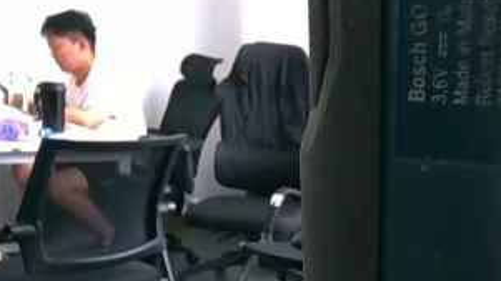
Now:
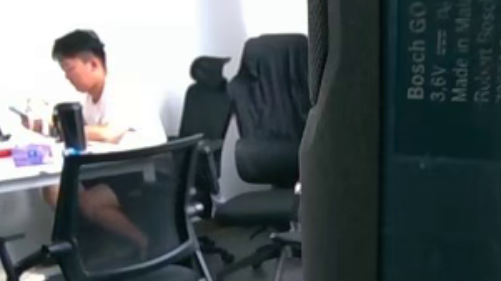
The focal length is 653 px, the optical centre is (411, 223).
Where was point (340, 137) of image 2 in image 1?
on the gripper
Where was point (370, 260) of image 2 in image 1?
on the gripper
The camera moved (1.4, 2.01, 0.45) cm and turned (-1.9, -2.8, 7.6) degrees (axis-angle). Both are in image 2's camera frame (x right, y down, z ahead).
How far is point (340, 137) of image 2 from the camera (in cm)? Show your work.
Match in image 1: it moves with the camera, so can't triangulate
Estimated depth ≈ 6.5 cm
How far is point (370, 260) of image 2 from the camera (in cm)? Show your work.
Match in image 1: it moves with the camera, so can't triangulate
Estimated depth ≈ 6.7 cm
